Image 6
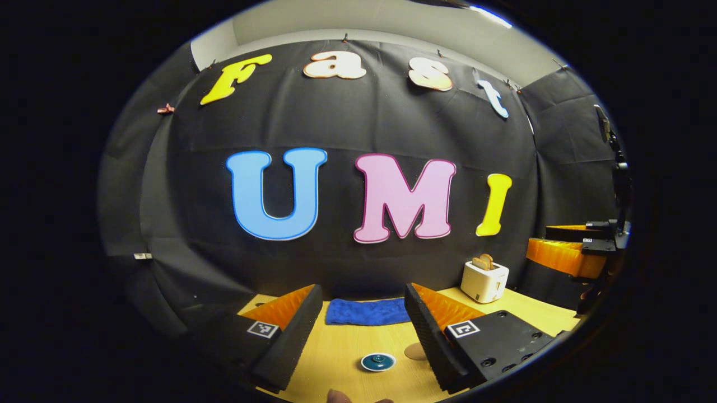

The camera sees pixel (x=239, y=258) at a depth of 0.53 metres.
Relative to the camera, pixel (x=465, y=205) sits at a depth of 0.59 metres.
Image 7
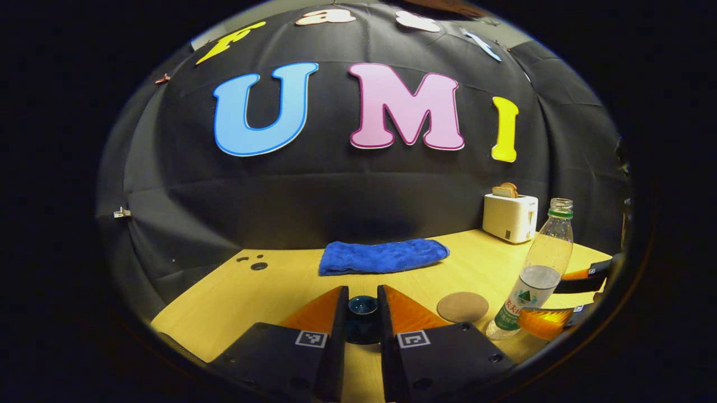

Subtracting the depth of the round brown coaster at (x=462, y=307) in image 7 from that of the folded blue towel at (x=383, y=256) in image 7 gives 0.24 metres.
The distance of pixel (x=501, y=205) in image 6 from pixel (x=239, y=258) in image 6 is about 1.08 metres.
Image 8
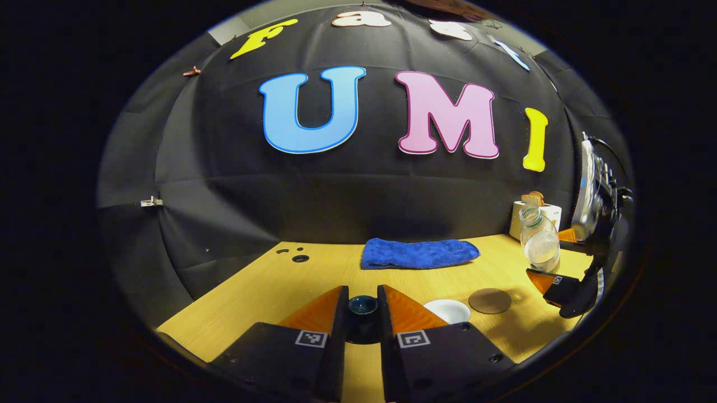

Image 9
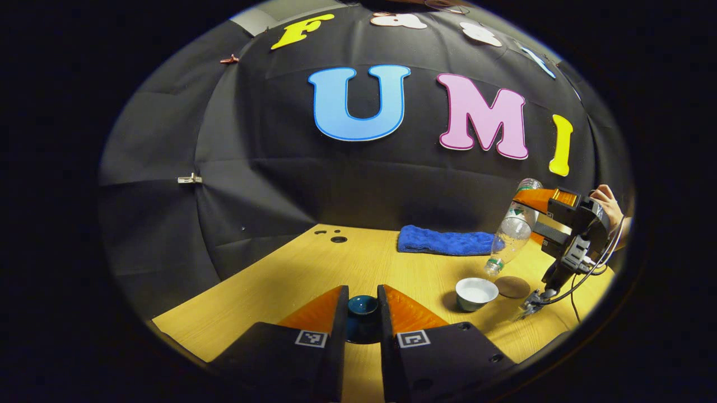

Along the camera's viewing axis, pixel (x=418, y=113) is 0.47 metres out.
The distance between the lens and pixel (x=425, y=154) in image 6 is 0.55 metres.
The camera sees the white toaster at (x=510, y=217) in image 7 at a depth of 0.43 metres.
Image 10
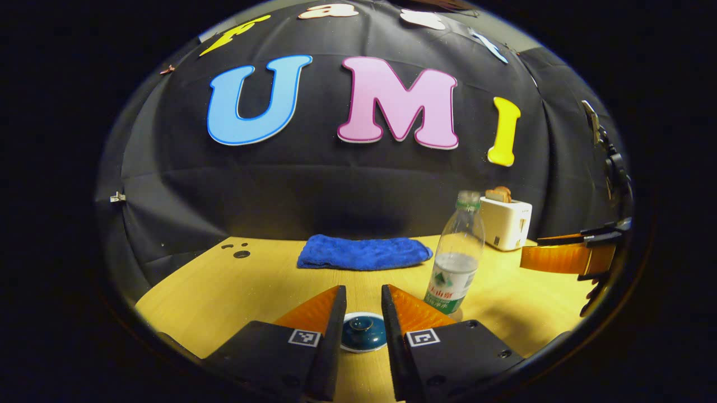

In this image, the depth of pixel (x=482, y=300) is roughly 0.23 metres.
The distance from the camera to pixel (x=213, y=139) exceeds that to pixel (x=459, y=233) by 0.20 metres.
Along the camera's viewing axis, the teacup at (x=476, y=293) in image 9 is 0.22 metres out.
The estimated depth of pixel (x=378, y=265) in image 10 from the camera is 0.40 metres.
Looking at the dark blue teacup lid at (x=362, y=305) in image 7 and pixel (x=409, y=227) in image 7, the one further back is pixel (x=409, y=227) in image 7.
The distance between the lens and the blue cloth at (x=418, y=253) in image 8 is 0.49 metres.
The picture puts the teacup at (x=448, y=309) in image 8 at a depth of 0.21 metres.
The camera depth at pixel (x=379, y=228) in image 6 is 0.56 metres.
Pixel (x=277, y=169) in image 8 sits 0.51 metres from the camera.
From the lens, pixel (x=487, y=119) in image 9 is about 0.41 metres away.
